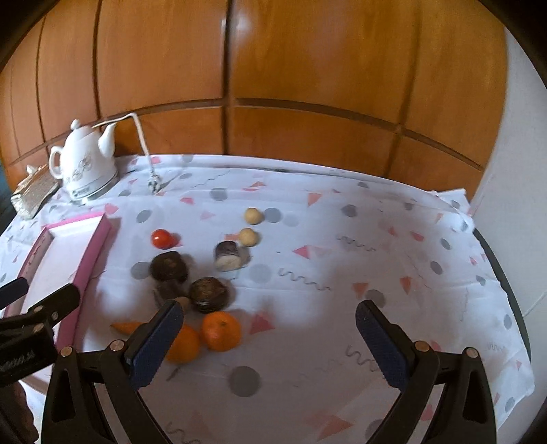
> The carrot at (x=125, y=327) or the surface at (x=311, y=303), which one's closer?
carrot at (x=125, y=327)
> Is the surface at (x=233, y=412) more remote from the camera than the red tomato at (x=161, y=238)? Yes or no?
No
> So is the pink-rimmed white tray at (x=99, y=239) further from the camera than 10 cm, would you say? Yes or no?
Yes
